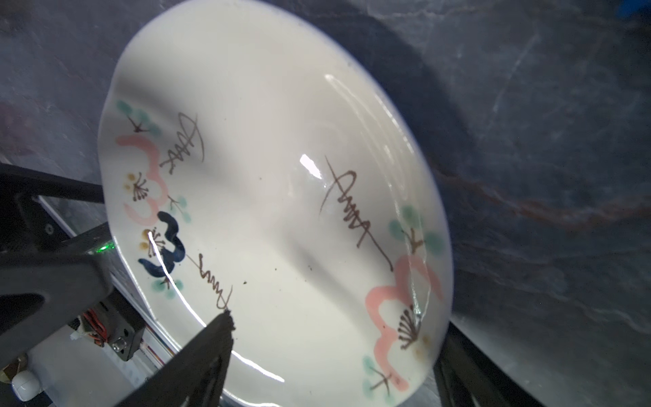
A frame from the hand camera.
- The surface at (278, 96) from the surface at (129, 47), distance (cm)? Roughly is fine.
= 7
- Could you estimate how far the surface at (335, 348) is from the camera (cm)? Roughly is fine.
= 12
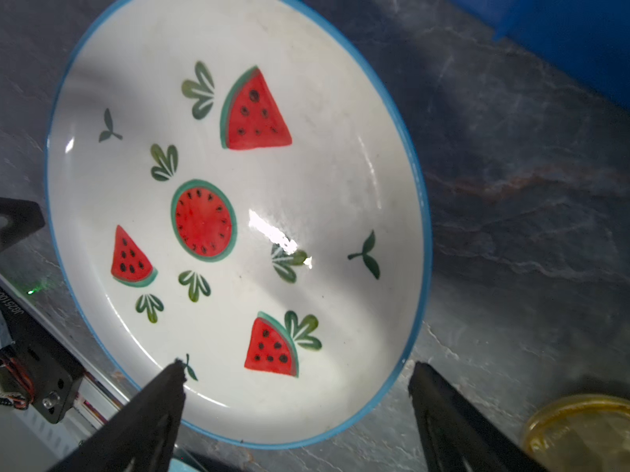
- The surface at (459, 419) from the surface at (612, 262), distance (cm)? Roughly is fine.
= 10
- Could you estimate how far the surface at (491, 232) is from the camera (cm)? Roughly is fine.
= 13
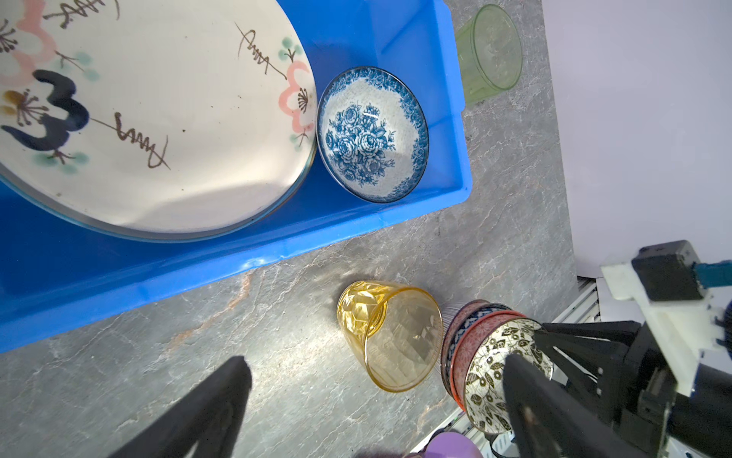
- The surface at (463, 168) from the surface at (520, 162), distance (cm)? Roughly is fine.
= 28
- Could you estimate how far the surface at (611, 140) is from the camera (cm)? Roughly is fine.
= 46
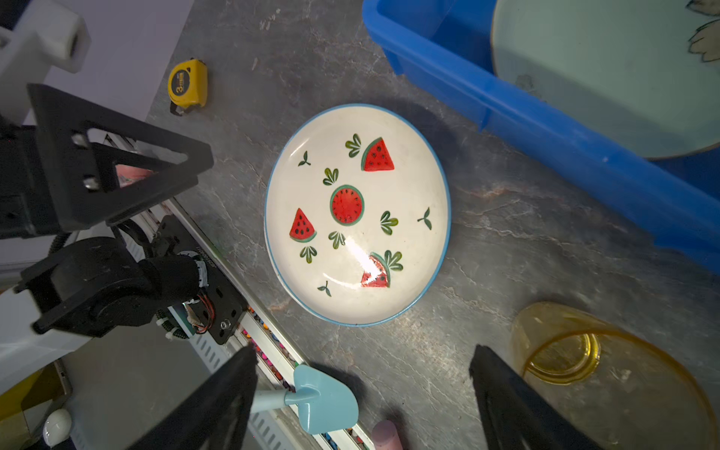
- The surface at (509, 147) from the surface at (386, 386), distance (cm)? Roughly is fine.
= 26
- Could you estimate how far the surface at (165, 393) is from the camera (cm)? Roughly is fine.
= 39
